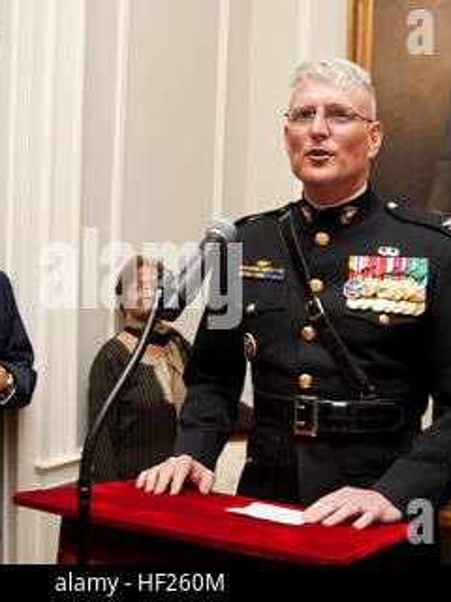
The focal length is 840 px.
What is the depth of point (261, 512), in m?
1.543
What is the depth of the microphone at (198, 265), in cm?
138.4
